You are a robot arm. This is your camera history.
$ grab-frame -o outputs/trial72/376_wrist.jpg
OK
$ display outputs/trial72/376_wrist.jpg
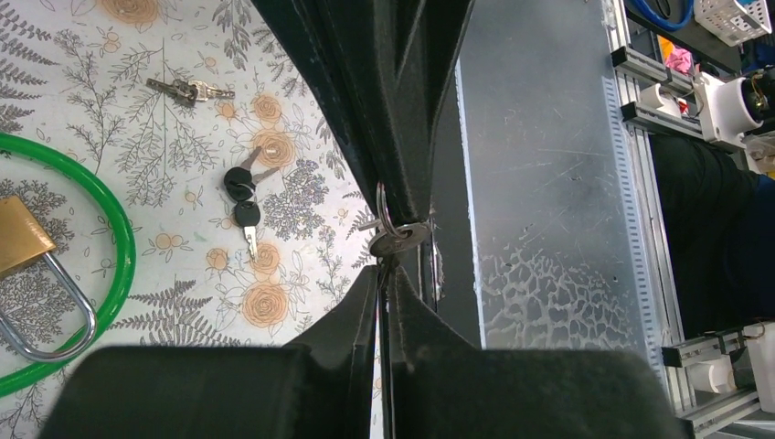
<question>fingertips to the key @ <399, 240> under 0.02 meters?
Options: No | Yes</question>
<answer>No</answer>
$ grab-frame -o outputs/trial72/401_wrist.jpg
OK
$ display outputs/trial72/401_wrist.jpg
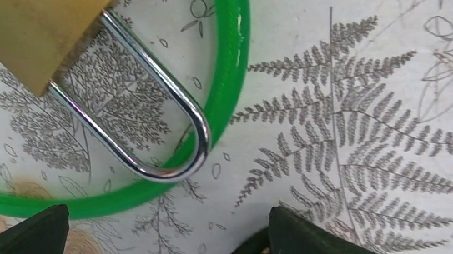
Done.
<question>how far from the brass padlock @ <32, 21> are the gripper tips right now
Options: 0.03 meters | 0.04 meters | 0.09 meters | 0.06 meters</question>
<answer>0.09 meters</answer>
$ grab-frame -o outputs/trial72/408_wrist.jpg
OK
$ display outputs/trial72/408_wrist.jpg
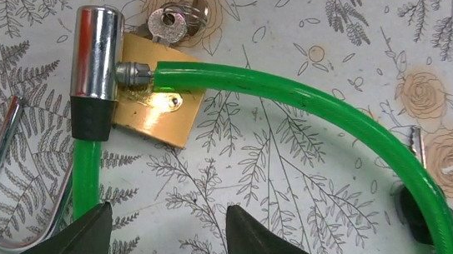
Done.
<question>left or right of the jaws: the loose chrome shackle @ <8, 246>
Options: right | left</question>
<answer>left</answer>
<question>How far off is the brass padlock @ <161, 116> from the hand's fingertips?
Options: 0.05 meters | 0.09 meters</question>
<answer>0.05 meters</answer>
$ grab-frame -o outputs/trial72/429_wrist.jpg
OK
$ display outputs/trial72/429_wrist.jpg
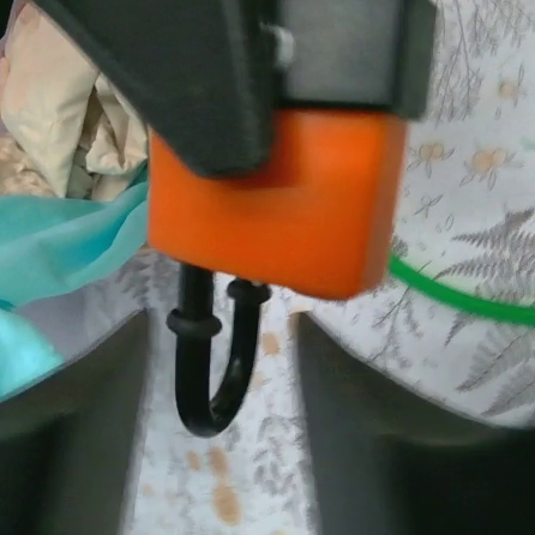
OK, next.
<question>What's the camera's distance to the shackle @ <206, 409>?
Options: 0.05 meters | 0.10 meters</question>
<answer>0.10 meters</answer>
